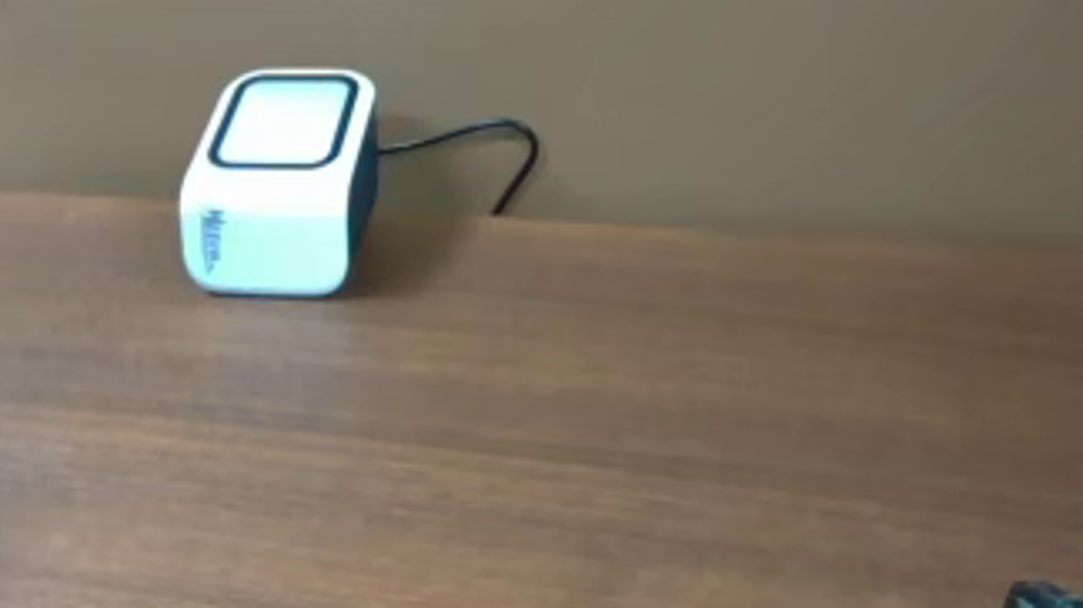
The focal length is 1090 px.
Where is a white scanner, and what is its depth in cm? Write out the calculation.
Pixel: (282, 182)
Edges: (182, 183), (376, 183)
Size in the image = 376 - 182 = 194 px
Real size: about 10.0 cm
Depth = focal length * real size / size in the image = 1090 * 10.0 / 194 = 56.2 cm
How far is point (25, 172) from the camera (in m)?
0.737
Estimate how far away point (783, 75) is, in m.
0.608
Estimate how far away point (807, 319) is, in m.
0.533
